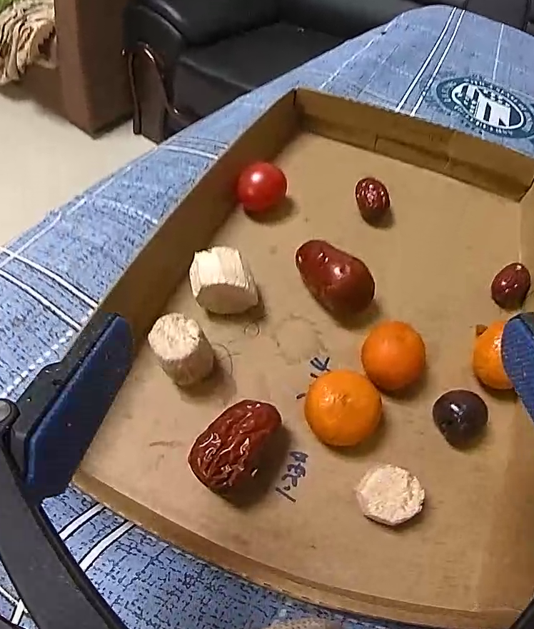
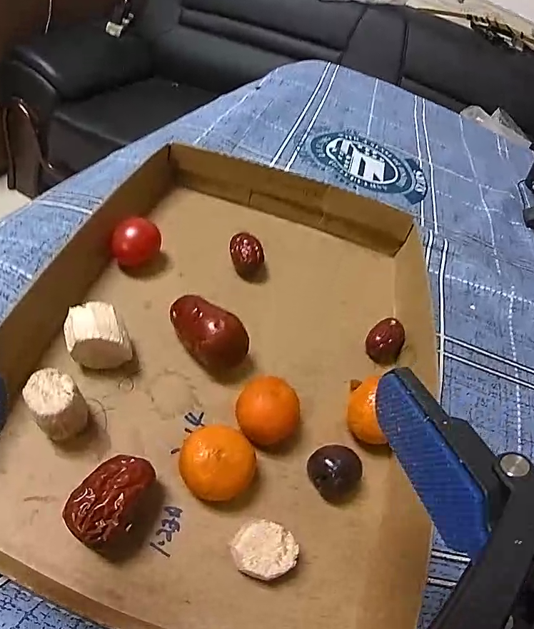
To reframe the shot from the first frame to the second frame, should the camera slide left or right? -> right
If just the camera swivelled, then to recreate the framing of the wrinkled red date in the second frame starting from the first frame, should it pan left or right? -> right
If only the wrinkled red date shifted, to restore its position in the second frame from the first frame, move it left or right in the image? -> left
